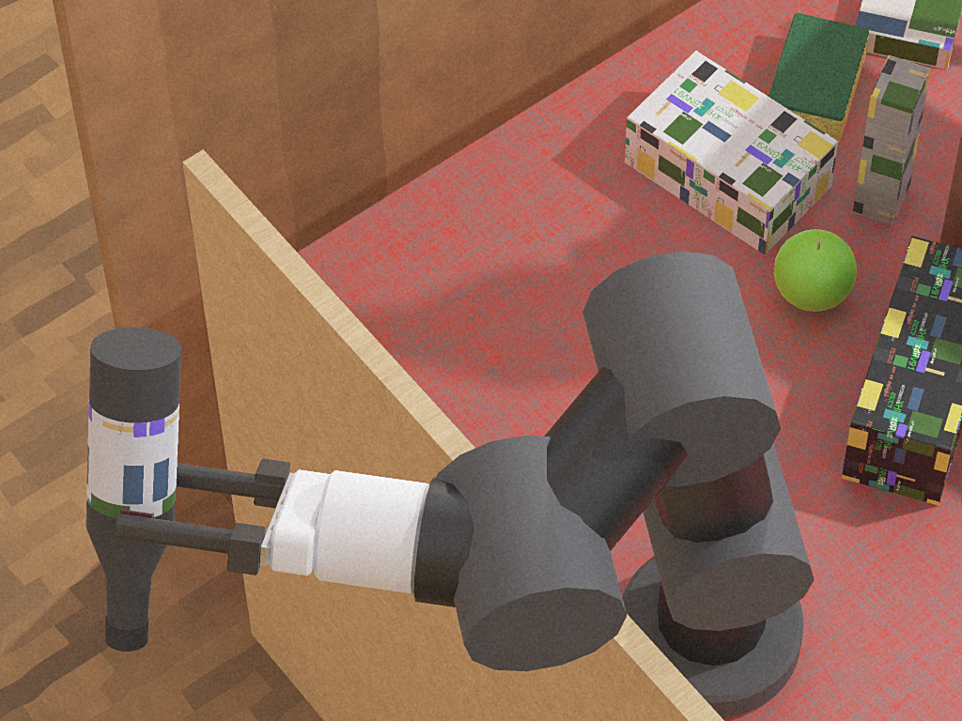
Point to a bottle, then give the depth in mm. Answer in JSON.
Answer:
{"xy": [131, 466], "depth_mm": 2093}

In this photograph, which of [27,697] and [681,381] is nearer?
[681,381]

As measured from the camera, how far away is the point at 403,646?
273.9 cm

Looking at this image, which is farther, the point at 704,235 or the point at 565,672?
the point at 704,235

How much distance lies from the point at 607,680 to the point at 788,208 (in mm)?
524

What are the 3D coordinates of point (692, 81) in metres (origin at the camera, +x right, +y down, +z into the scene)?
(0.182, -0.240, 2.709)

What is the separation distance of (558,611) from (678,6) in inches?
49.16

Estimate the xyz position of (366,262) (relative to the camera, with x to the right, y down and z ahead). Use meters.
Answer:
(-0.097, -0.084, 2.688)

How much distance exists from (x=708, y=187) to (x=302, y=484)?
0.663 m

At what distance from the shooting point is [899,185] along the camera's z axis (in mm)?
2655

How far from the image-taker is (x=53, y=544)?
323.4 cm

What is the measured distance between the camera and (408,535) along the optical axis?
2086mm

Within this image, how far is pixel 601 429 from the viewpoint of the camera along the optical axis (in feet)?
6.872

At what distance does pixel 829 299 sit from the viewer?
2.618m

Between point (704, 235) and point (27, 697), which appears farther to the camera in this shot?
point (27, 697)

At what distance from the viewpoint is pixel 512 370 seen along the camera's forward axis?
8.619ft

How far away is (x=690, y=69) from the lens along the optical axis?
106.90 inches

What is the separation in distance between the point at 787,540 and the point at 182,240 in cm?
83.0

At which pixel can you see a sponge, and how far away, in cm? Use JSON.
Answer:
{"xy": [820, 71], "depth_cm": 274.7}
